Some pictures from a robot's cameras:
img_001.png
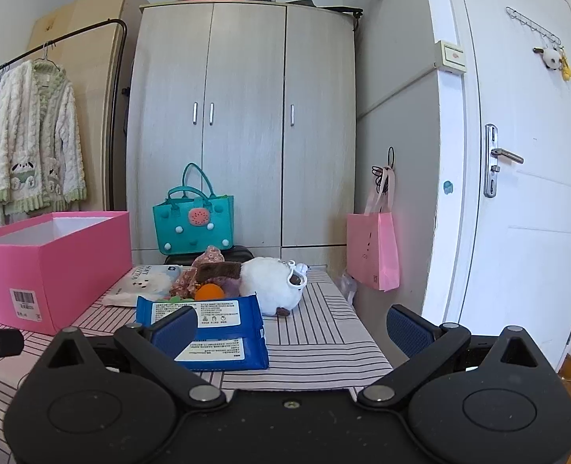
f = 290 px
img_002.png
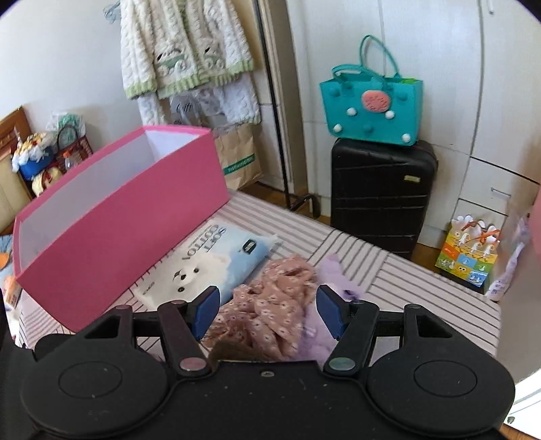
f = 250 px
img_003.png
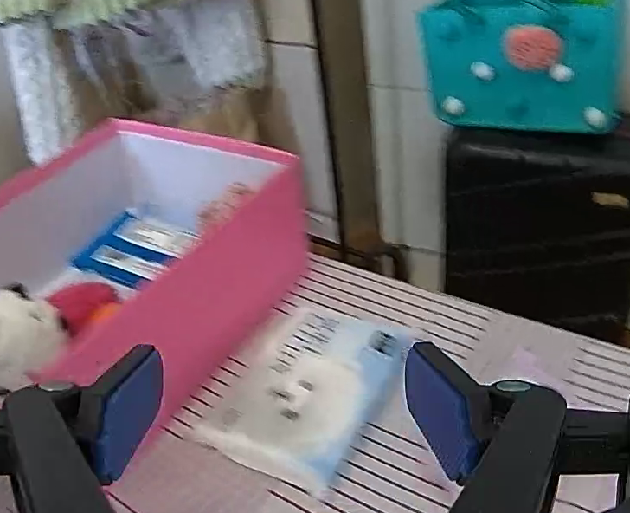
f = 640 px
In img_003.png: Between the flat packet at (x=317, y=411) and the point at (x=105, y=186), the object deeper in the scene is the point at (x=105, y=186).
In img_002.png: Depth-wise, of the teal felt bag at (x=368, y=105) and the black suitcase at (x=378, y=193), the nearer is the teal felt bag.
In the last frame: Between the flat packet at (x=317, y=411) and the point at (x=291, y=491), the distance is five centimetres.
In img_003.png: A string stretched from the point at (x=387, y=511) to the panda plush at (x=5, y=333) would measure twenty-eight centimetres.
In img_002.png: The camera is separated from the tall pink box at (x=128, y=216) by twenty-four centimetres.
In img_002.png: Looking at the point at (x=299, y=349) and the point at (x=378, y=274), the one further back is the point at (x=378, y=274).
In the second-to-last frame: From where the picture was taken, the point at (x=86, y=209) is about thirty-six centimetres away.
